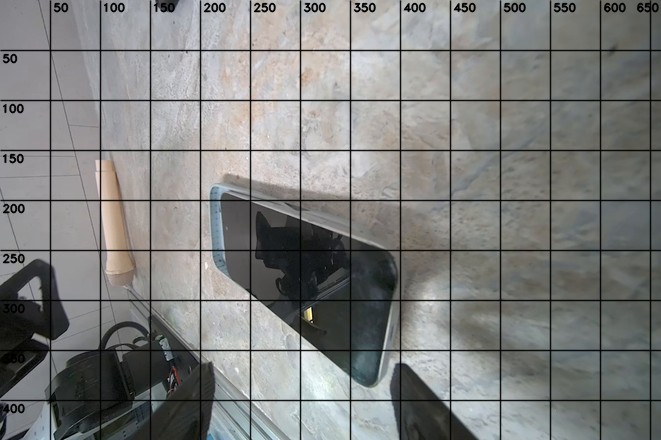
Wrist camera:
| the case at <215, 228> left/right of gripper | left |
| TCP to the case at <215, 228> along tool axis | 14 centimeters |
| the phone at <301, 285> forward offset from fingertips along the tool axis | 6 centimeters |
